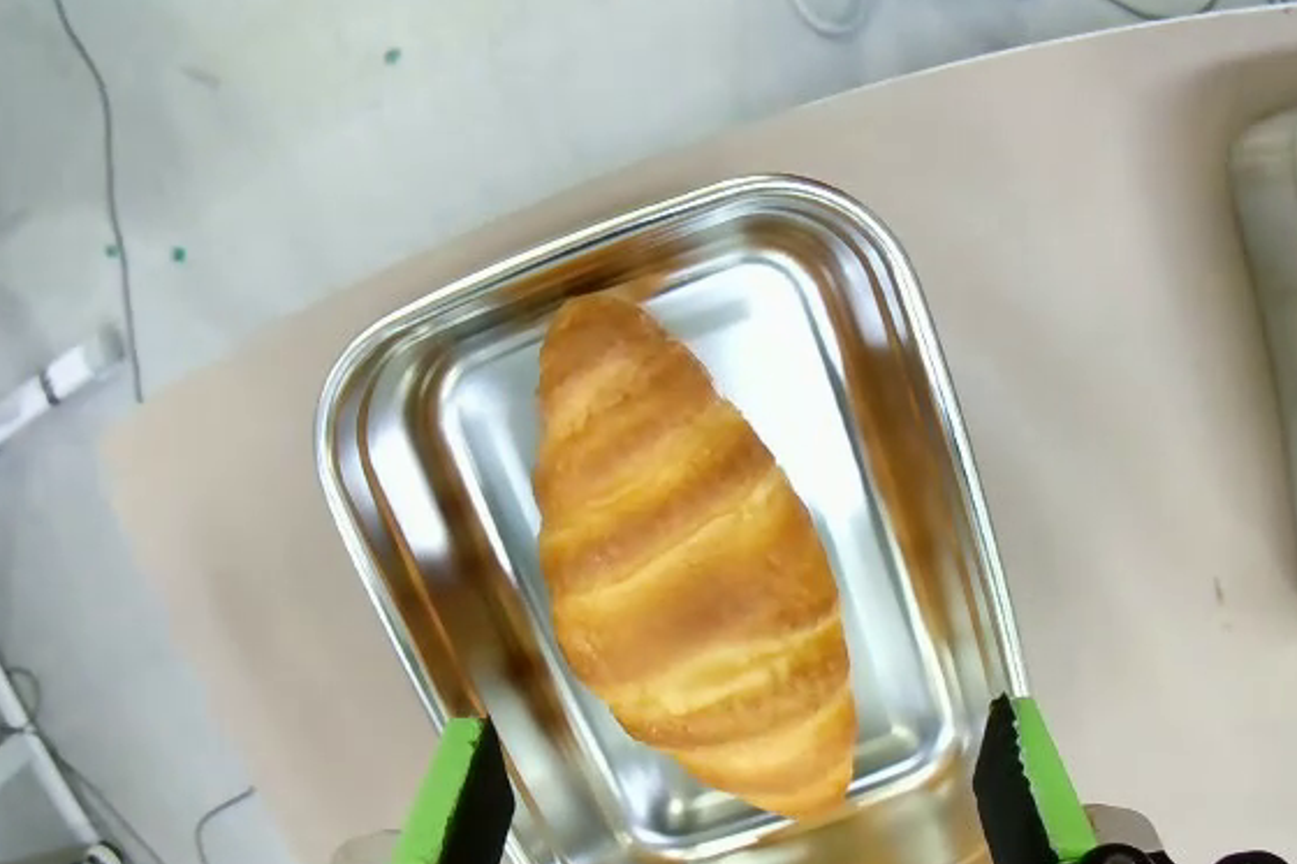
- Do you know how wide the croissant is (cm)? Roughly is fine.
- 6 cm
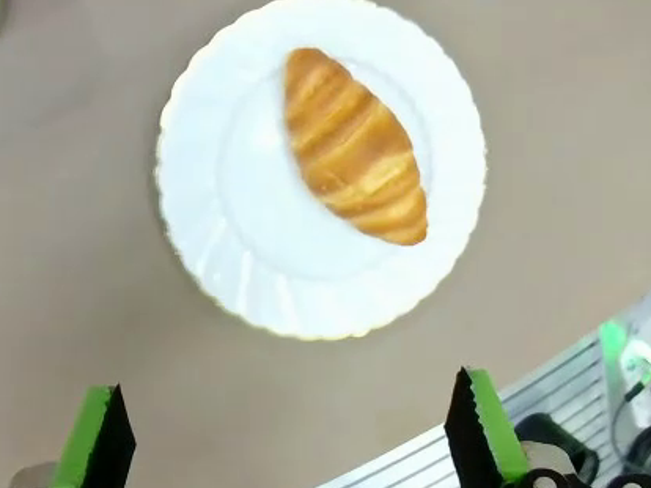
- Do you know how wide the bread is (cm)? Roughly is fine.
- 7 cm
